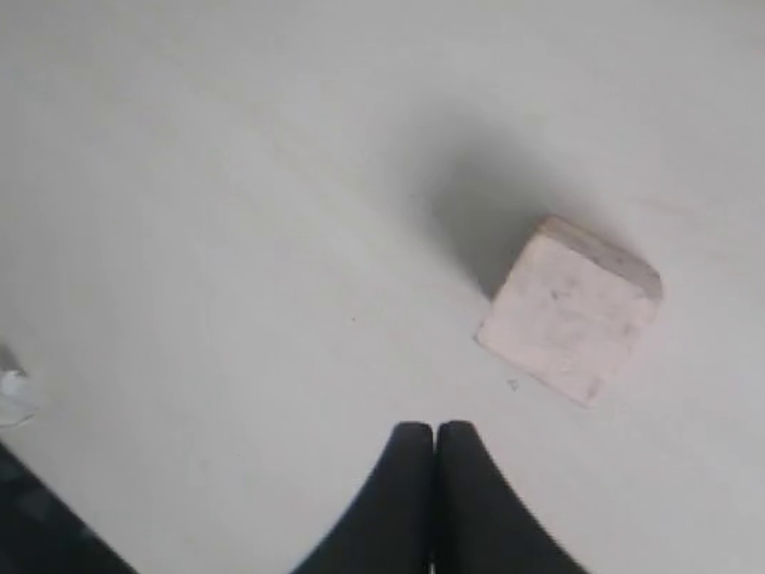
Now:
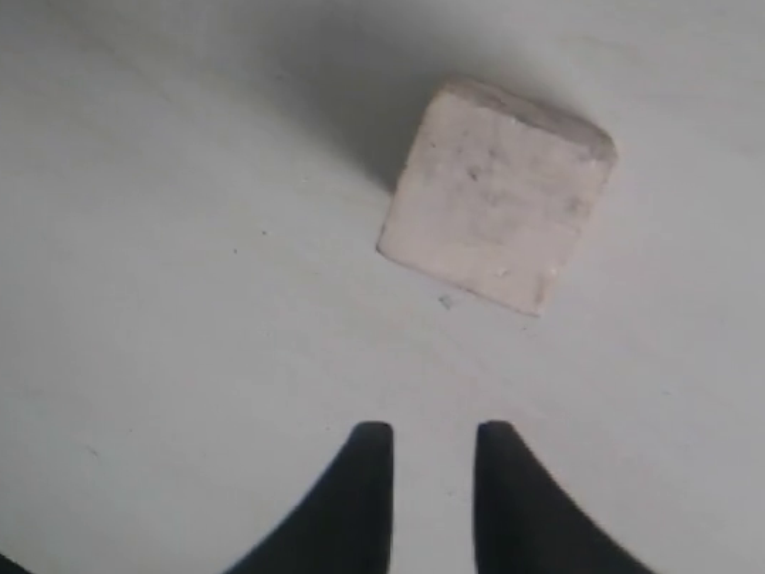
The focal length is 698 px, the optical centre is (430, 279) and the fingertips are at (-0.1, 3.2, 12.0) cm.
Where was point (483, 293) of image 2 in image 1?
[549, 383]
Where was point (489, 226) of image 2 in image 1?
[560, 335]
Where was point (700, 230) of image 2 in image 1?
[724, 361]
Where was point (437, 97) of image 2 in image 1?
[536, 238]
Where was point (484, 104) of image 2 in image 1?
[570, 247]
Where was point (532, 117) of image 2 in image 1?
[605, 260]
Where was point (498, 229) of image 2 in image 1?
[568, 338]
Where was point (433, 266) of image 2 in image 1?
[515, 358]
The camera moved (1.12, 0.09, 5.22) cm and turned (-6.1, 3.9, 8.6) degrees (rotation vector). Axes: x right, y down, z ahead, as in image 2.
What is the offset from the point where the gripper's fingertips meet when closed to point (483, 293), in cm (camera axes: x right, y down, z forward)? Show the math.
Same point in image 1: (549, 383)
Lens distortion: small
With the camera's turn undone = (549, 383) rotated by (6.1, -3.9, -8.6) degrees = (508, 293)
Disparity in x = 508 - 483 = 25 px
Pixels from centre = 508 - 430 = 78 px
Depth = (focal length * move right - pixels from centre * move ahead) / disparity = (698 * 1.12 - 78 * 5.22) / 25 = (781.76 - 407.16) / 25 = 374.6 / 25 = 15.0 cm
Right of the camera = (x - centre x) * depth / focal length = (483 - 430) * 15.0 / 698 = 1.1 cm
Down from the camera = (y - centre y) * depth / focal length = (293 - 279) * 15.0 / 698 = 0.3 cm
From the fingertips = (right, down, depth) - fingertips = (1.1, 0.3, 15.0) - (-0.1, 3.2, 12.0) = (1.2, -2.9, 3.0) cm
Is that point where the fingertips would close? no
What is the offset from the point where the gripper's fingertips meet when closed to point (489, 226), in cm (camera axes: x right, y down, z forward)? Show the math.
Same point in image 1: (560, 335)
Lens distortion: small
With the camera's turn undone = (560, 335) rotated by (6.1, -3.9, -8.6) degrees = (513, 244)
Disparity in x = 513 - 489 = 24 px
Pixels from centre = 513 - 430 = 83 px
Depth = (focal length * move right - pixels from centre * move ahead) / disparity = (698 * 1.12 - 83 * 5.22) / 24 = (781.76 - 433.26) / 24 = 348.5 / 24 = 14.5 cm
Right of the camera = (x - centre x) * depth / focal length = (489 - 430) * 14.5 / 698 = 1.2 cm
Down from the camera = (y - centre y) * depth / focal length = (226 - 279) * 14.5 / 698 = -1.1 cm
From the fingertips = (right, down, depth) - fingertips = (1.2, -1.1, 14.5) - (-0.1, 3.2, 12.0) = (1.3, -4.3, 2.5) cm
Is that point where the fingertips would close? no
